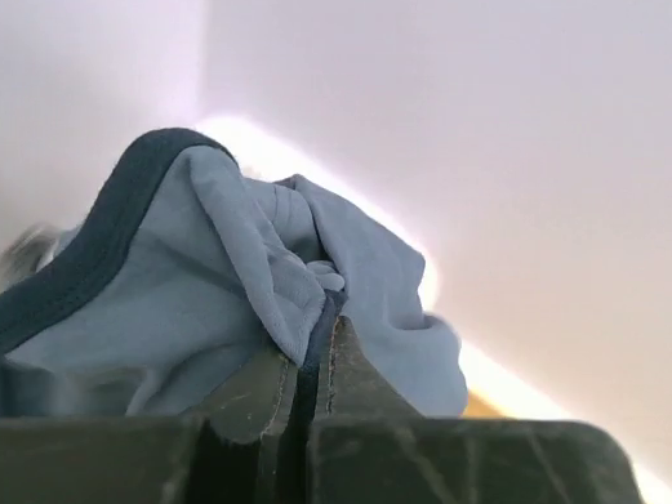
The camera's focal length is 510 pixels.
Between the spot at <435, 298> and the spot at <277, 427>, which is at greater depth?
The spot at <435, 298>.

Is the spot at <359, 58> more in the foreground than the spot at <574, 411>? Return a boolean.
True

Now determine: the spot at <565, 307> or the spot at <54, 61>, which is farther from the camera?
The spot at <565, 307>.

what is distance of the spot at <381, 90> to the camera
0.352 m.

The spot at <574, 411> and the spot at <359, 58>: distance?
0.407 m.

